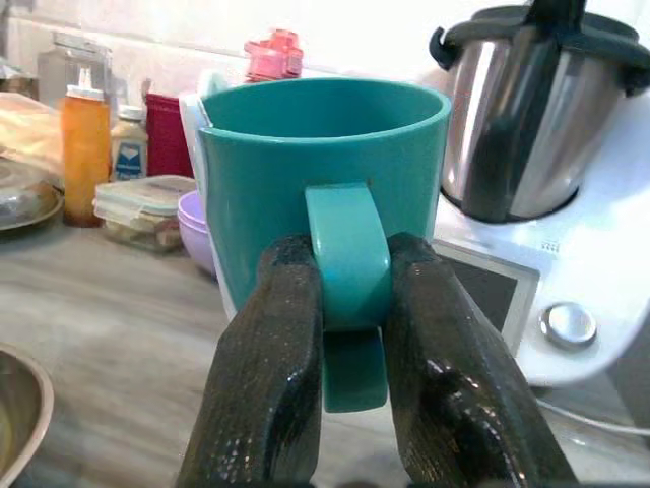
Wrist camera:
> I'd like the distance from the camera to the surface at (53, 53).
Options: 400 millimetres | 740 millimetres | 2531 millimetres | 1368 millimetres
740 millimetres
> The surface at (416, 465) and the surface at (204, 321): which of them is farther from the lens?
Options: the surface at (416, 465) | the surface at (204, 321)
the surface at (204, 321)
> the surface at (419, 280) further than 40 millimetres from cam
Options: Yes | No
Yes
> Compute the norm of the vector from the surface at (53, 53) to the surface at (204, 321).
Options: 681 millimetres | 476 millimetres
681 millimetres
